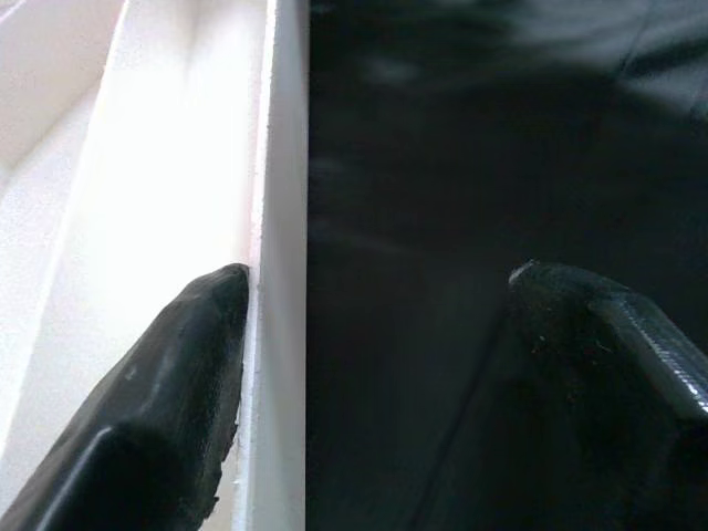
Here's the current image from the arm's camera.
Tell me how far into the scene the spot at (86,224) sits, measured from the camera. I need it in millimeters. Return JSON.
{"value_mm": 135}
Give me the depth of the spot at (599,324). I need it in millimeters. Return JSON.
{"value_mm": 69}
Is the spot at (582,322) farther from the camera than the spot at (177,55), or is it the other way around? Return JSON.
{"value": "spot at (177,55)"}
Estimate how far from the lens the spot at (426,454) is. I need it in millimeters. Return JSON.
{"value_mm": 105}
